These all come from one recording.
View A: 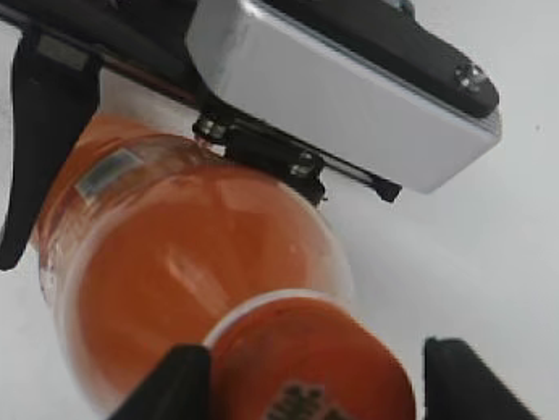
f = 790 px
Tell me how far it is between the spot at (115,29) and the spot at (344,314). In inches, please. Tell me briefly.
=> Looks like 5.2 inches.
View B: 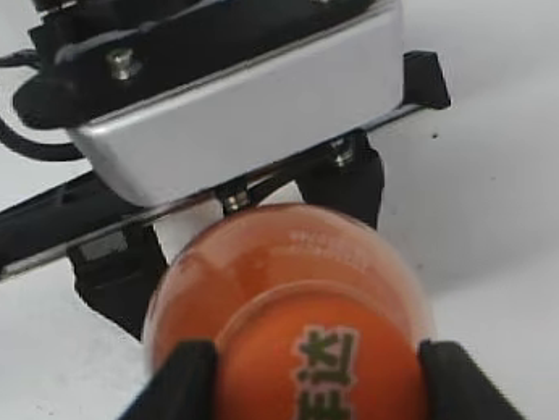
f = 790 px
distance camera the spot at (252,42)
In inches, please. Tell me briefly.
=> That's 6.2 inches.
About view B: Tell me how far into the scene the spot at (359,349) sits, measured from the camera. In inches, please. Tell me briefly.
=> 4.0 inches from the camera.
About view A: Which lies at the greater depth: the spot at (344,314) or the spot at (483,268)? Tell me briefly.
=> The spot at (483,268) is further away.
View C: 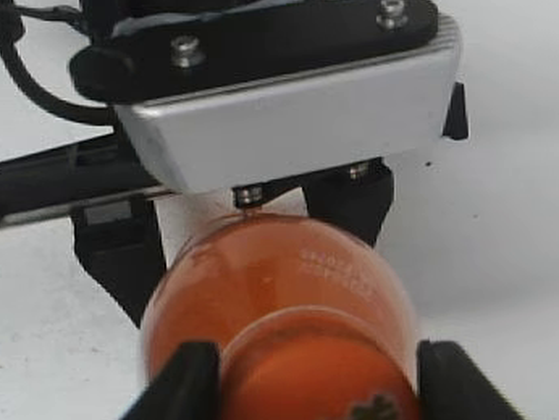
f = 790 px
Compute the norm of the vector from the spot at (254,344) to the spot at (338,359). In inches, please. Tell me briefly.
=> Best guess: 0.5 inches.
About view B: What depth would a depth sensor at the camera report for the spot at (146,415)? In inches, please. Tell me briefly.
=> 3.7 inches.
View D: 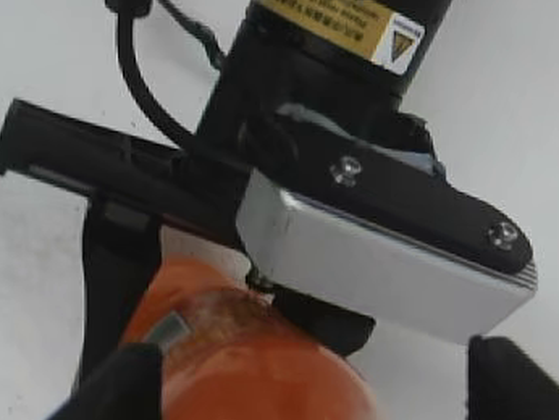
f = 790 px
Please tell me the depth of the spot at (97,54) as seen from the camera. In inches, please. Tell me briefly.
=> I'd say 13.3 inches.
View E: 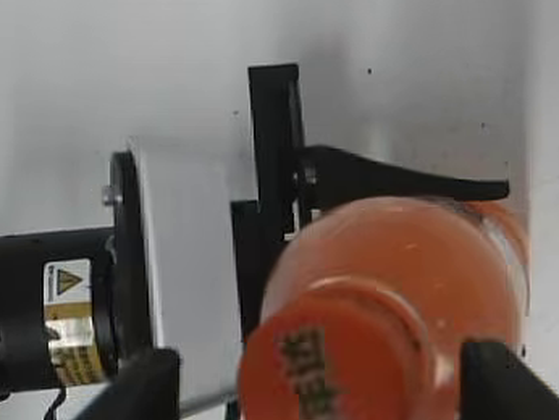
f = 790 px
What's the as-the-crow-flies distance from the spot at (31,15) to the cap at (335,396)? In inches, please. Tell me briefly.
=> Somewhere around 13.7 inches.
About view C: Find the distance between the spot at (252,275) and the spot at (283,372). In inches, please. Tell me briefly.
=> 1.8 inches
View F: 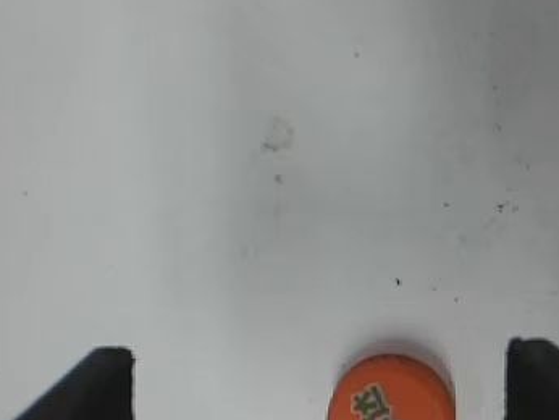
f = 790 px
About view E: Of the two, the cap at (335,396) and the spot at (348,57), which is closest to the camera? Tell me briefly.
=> The cap at (335,396) is nearer the lens.
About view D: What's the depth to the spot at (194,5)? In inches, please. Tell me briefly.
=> I'd say 13.7 inches.
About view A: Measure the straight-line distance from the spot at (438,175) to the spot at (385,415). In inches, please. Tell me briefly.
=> About 3.2 inches.
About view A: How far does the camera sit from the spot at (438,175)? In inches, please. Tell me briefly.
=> Around 7.0 inches.
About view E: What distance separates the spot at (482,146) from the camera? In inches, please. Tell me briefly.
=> Somewhere near 13.7 inches.
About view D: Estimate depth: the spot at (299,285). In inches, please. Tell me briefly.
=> About 6.8 inches from the camera.
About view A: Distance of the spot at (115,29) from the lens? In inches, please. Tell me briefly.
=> Looks like 8.6 inches.
